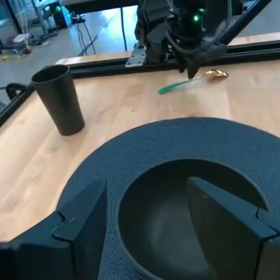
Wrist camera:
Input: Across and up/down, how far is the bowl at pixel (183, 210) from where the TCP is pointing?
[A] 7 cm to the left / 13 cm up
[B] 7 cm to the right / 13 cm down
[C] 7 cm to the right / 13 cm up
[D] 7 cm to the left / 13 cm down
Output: [B] 7 cm to the right / 13 cm down
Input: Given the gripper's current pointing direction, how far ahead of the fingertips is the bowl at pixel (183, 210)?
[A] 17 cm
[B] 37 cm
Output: [A] 17 cm
